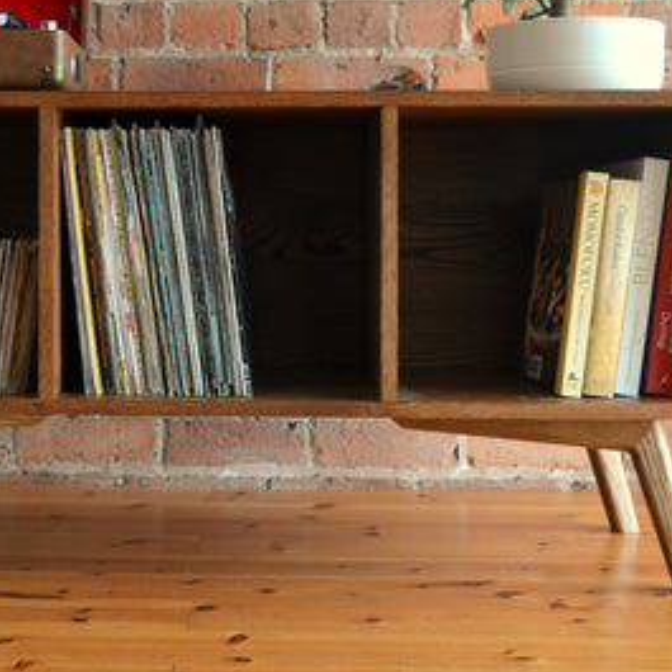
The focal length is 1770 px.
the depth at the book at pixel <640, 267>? It's roughly 208.1 cm from the lens.
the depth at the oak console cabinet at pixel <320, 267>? It's roughly 236.3 cm from the lens.
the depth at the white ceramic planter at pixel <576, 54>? It's roughly 205.0 cm from the lens.
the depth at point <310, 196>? It's roughly 236.1 cm from the lens.
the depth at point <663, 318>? It's roughly 208.4 cm from the lens.
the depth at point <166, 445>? It's roughly 251.6 cm from the lens.
